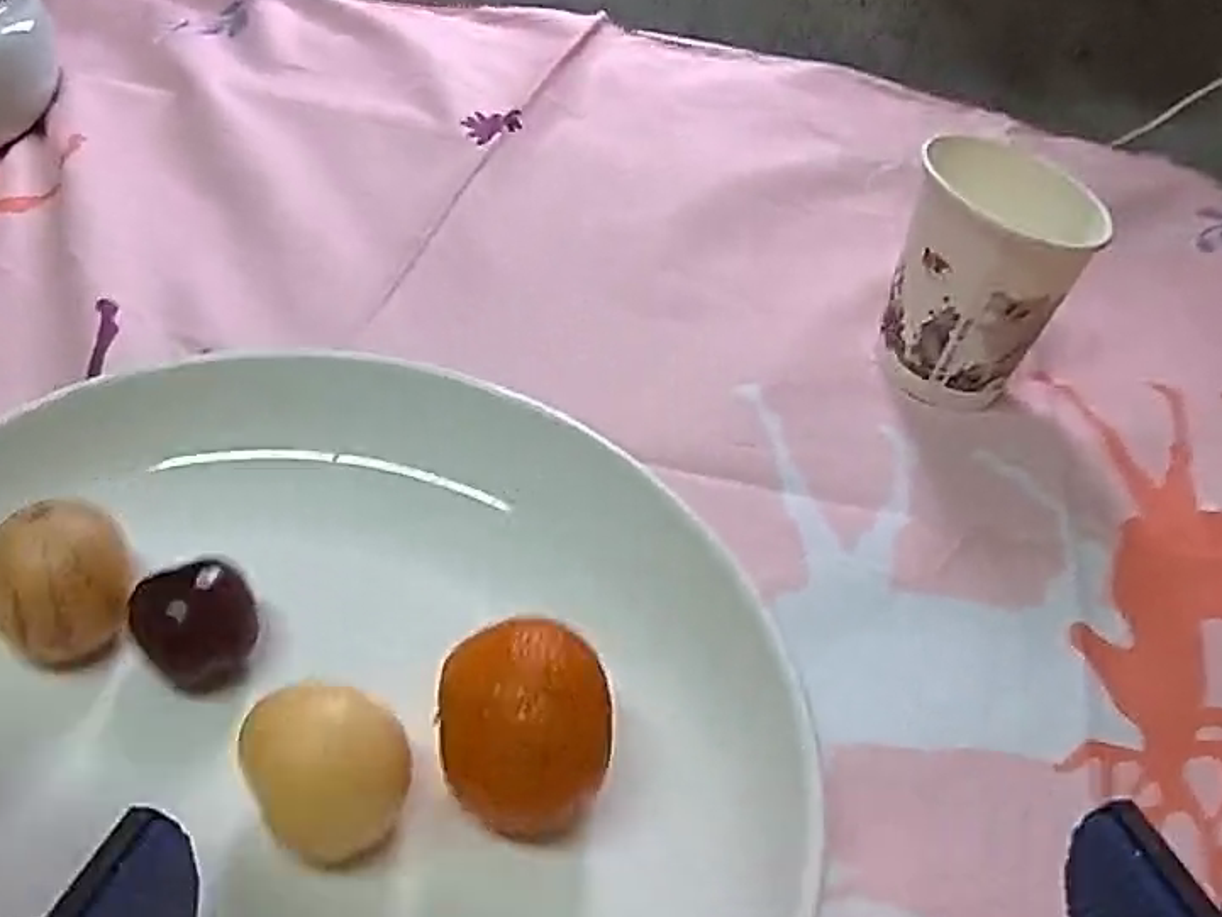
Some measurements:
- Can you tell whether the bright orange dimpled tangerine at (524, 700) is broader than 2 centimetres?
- yes
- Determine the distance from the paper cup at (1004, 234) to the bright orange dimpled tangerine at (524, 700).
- 21.6 centimetres
